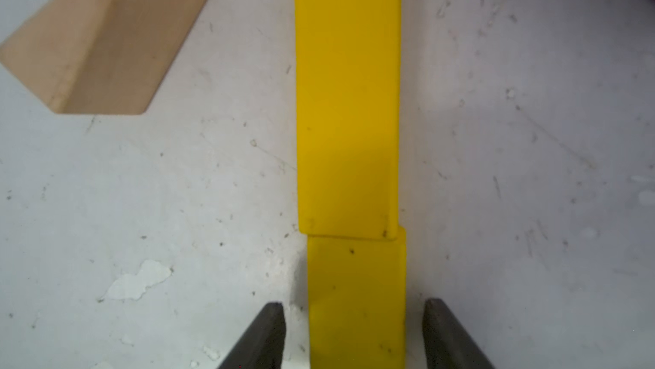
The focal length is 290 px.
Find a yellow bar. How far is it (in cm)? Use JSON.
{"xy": [354, 269], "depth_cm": 9.0}
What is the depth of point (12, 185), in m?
0.128
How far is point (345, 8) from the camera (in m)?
0.082
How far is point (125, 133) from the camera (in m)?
0.114
